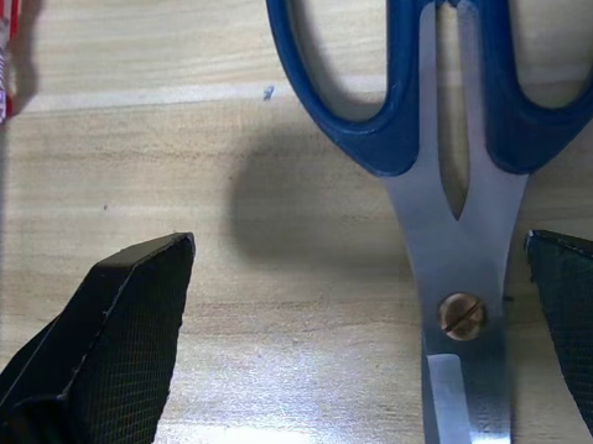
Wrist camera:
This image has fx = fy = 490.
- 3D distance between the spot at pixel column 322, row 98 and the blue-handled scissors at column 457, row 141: 3.3 cm
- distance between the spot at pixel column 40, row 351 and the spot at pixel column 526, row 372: 9.0 cm
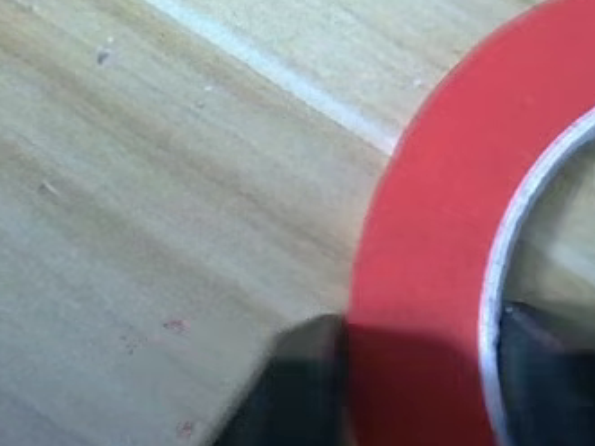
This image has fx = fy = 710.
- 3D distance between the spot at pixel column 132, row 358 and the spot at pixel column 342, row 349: 3.6 cm
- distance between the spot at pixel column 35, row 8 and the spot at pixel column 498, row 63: 7.5 cm
